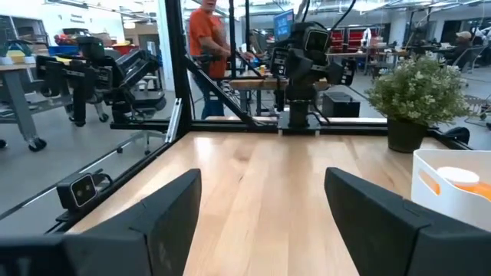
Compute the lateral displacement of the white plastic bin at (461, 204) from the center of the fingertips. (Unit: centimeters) Right: 25.0 cm
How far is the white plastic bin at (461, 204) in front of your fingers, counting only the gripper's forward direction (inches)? 6.1 in
